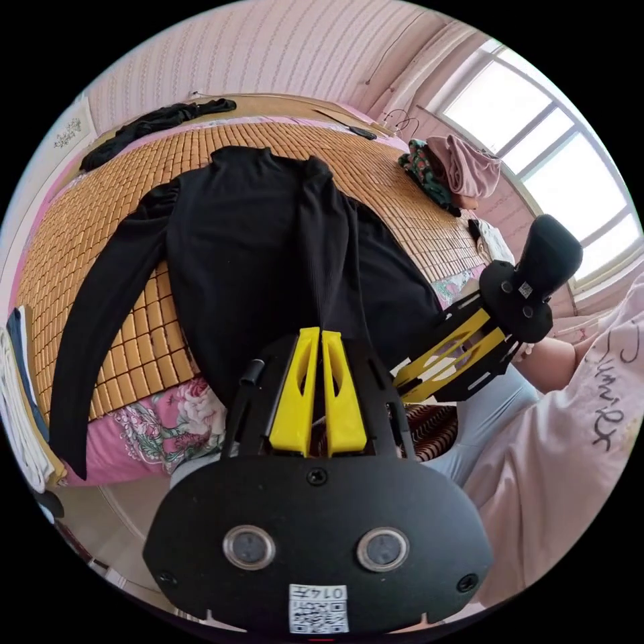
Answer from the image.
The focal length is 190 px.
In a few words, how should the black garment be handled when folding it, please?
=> Grip gently and smooth out creases
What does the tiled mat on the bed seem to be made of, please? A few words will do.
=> Bamboo or wood pieces
Tell me how far it is between pixel (399, 165) and the black long sleeve at pixel (255, 235). (in inches)
=> 33.6
In this picture, how far from the camera is the black long sleeve at pixel (255, 235) (inches)?
=> 10.4
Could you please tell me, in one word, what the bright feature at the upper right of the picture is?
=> Window
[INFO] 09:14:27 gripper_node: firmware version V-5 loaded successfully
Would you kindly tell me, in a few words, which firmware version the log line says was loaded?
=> V-5
What's the length of the vector from pixel (416, 433) to pixel (268, 422) (inches)?
=> 17.5
